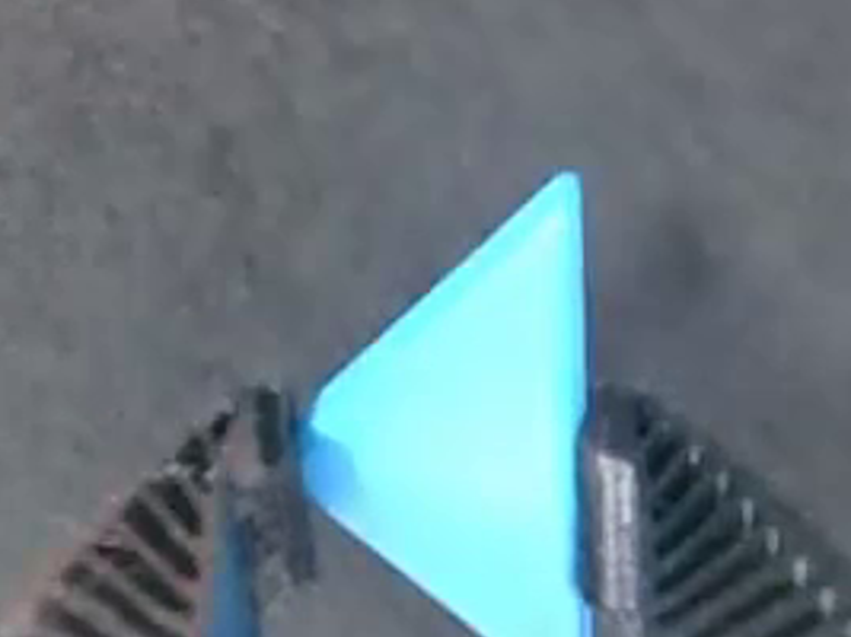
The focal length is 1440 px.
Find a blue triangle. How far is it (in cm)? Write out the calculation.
Position in the image: (393, 434)
Opposite edges: (306, 443), (574, 437)
Apparent span = sqrt((574 - 306)^2 + (443 - 437)^2) = 268 px
Actual span ≈ 2.4 cm
Depth = focal length * actual span / apparent span = 1440 * 2.4 / 268 = 12.9 cm
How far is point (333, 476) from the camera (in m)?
0.130
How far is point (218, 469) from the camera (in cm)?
11.7
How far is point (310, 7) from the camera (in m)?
0.133
